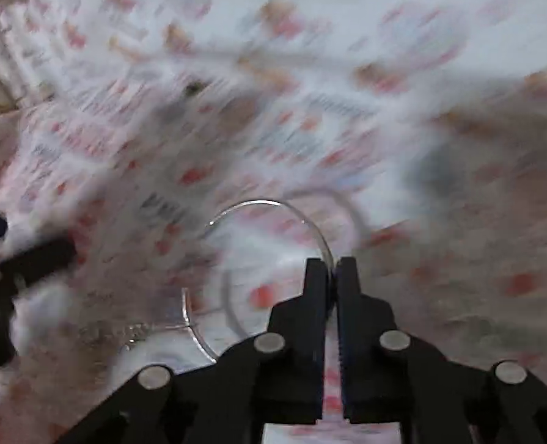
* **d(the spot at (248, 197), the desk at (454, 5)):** 13.0 cm.
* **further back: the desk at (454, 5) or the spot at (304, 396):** The desk at (454, 5).
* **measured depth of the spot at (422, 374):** 6.6 cm.
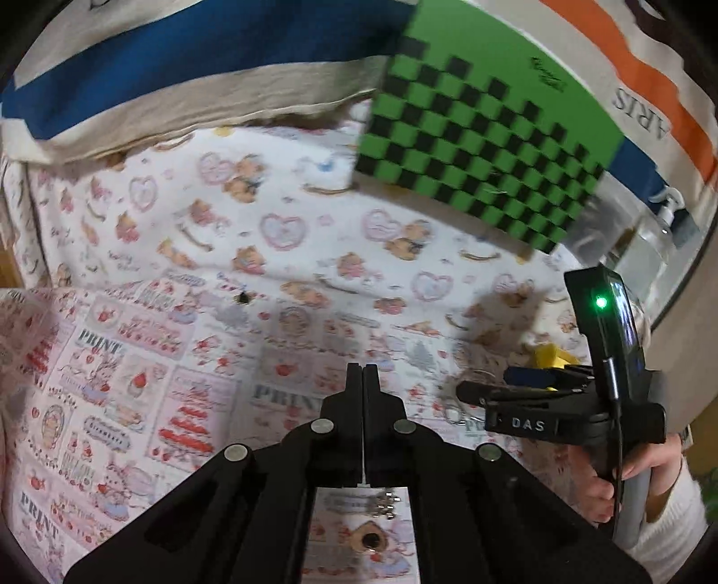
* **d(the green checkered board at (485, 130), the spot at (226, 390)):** 23.3 cm.
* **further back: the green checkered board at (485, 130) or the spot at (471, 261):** The spot at (471, 261).
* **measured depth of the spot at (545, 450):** 20.2 cm.
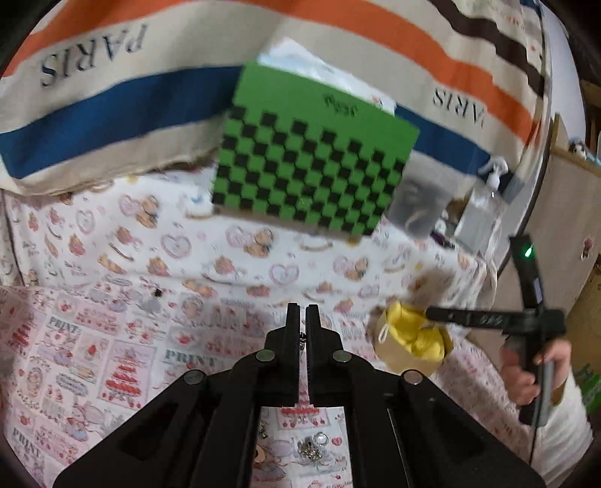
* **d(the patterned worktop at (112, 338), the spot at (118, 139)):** 20.4 cm.
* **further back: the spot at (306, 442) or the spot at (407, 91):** The spot at (407, 91).
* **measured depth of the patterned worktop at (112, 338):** 17.1 cm.
